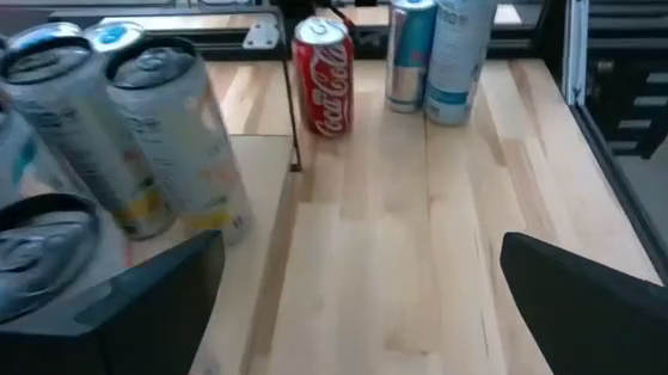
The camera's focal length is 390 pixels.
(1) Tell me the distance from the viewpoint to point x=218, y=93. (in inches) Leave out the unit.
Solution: 21.4
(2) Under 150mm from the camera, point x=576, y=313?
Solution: yes
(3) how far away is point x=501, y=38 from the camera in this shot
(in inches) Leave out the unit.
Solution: 23.0
